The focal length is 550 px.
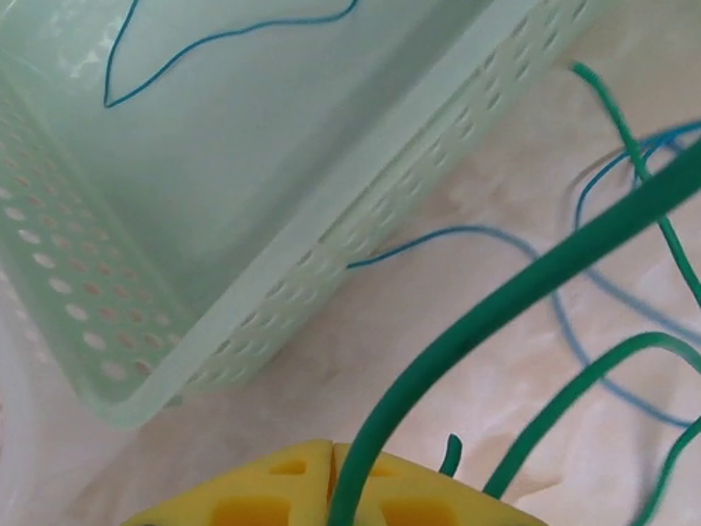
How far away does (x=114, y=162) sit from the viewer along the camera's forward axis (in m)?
0.300

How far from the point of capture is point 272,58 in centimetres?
27.5

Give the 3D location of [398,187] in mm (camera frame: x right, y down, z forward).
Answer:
(18, -27, 202)

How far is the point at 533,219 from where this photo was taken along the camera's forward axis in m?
0.220

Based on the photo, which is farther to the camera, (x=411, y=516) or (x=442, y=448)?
(x=442, y=448)

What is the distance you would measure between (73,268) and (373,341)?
0.424ft

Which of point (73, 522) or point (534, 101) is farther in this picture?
point (73, 522)

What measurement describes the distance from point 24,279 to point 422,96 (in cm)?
15.3

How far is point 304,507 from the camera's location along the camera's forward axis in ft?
0.226

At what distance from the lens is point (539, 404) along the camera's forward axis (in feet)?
0.677

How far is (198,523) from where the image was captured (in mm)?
64

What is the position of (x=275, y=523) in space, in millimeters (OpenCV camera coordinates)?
(-10, 34, 72)

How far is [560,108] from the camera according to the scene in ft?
0.735

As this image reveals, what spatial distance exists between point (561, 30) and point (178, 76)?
0.193 metres

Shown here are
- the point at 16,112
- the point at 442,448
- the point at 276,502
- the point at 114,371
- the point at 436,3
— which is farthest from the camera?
the point at 16,112

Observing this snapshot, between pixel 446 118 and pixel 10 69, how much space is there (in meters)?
0.305

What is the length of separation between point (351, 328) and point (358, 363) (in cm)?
1.5

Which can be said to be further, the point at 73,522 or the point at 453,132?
the point at 73,522

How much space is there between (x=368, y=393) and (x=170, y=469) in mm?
105

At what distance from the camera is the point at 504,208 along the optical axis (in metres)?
0.224

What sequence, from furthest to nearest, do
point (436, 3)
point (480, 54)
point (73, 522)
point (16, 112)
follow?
point (16, 112) → point (73, 522) → point (436, 3) → point (480, 54)

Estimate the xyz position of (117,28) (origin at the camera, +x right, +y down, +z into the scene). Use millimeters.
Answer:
(-137, -138, 319)

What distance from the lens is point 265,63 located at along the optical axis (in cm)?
27.6
